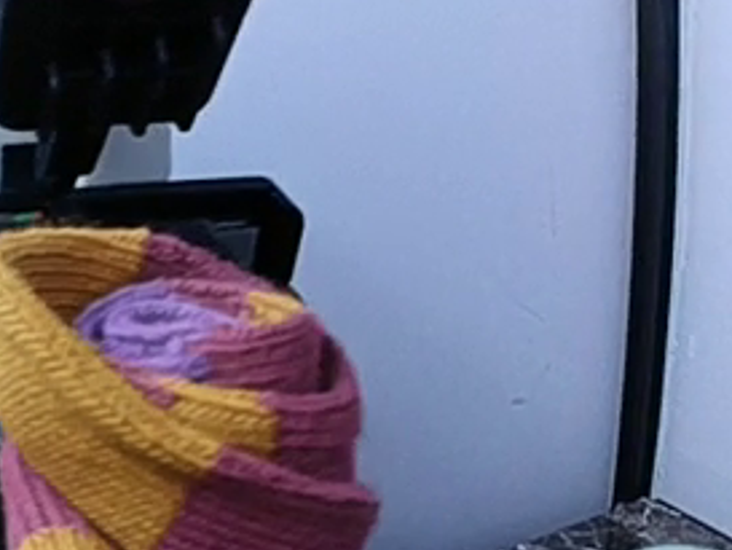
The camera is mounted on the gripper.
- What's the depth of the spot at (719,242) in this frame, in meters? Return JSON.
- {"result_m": 0.791}
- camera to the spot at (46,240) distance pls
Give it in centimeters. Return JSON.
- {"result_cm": 10.4}
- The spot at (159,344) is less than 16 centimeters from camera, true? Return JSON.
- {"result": true}
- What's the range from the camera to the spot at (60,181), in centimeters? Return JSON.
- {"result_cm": 15.1}
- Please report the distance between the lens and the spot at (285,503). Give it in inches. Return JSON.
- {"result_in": 3.8}
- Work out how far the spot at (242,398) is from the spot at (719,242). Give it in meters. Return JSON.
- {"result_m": 0.771}
